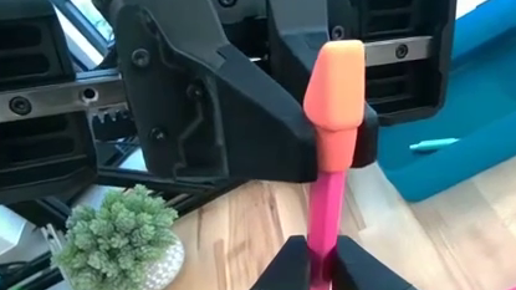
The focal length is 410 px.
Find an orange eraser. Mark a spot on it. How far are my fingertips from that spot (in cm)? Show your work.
Where the fingertips would meet: pixel (323, 254), depth ≈ 10.9 cm
Orange eraser: pixel (333, 103), depth ≈ 8.9 cm
Forward = object depth - fingertip depth = 8.9 - 10.9 = -2.0 cm
Right of the fingertips ≈ 0.0 cm
Down from the fingertips ≈ -3.6 cm
Total distance = √(forward² + right² + down²) = √((-2.0)² + 0.0² + (-3.6)²) = 4.1 cm
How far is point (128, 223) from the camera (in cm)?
49.0
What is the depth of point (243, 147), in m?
0.12
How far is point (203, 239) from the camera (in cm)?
59.6
